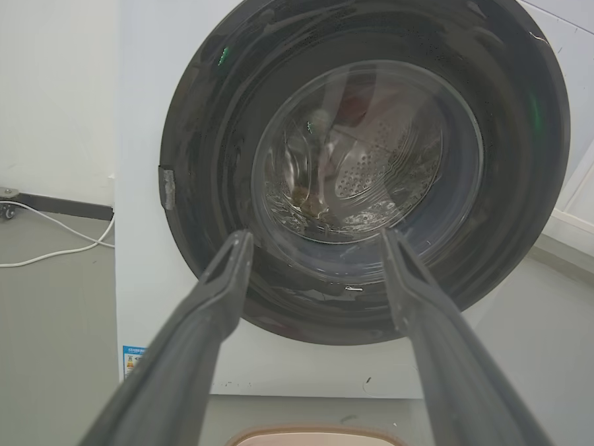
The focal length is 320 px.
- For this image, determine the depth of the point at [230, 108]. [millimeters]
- around 349 mm
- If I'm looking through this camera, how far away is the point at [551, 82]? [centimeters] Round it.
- around 32 cm
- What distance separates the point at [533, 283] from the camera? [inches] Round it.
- around 49 in
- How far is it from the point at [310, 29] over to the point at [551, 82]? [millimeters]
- around 265 mm
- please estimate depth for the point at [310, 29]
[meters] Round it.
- around 0.32 m
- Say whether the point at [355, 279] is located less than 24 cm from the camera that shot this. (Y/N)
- N
